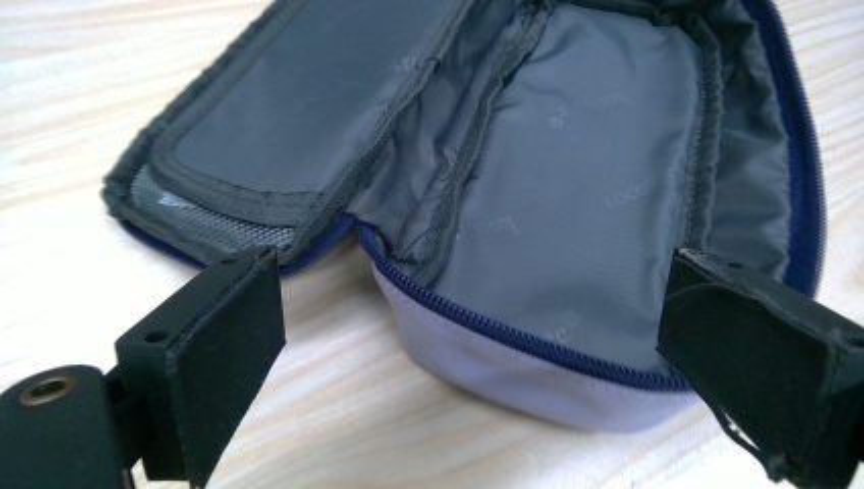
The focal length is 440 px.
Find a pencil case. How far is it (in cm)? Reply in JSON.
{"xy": [534, 141], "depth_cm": 19.3}
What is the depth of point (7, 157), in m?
0.175
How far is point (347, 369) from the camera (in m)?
0.151
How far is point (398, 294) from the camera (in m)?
0.132
